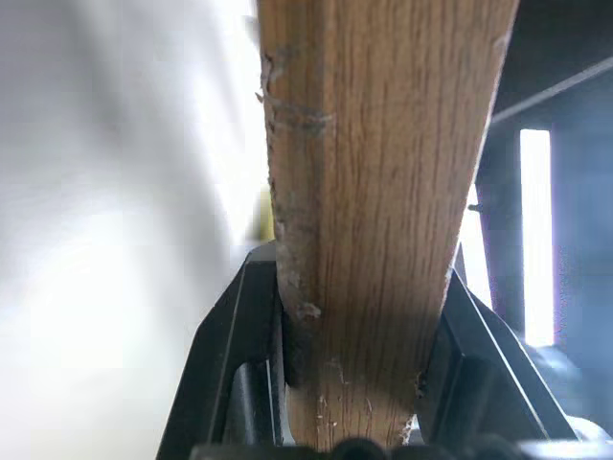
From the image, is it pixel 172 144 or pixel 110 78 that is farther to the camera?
pixel 172 144

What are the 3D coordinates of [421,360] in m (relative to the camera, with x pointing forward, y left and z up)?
(0.067, -0.021, -0.023)

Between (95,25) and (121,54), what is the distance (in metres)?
0.020

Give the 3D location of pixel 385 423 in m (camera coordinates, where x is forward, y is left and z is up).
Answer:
(0.078, -0.017, -0.040)

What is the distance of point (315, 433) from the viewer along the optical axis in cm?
8.2

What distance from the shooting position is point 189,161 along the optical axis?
258mm

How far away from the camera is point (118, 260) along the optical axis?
0.572 ft

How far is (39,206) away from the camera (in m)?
0.130

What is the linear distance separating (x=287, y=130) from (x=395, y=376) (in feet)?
0.159

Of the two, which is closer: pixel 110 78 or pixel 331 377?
pixel 331 377

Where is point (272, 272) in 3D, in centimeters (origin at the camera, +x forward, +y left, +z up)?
(7.3, 0.6, -0.8)

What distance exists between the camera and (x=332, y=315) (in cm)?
6.1

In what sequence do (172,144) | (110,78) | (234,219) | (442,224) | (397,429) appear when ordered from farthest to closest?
(234,219) > (172,144) > (110,78) > (397,429) > (442,224)

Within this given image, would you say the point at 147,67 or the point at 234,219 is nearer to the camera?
the point at 147,67

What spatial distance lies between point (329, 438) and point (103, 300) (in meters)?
0.124

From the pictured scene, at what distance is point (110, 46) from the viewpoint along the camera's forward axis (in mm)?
175

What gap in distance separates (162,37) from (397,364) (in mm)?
233

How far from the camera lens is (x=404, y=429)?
0.080 meters

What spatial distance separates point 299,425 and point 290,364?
0.022 metres

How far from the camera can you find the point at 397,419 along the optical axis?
7.8 cm

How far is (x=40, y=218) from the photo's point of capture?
0.131 metres

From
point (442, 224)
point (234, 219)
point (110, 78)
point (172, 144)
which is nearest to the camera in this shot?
point (442, 224)

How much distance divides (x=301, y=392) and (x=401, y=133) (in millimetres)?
55
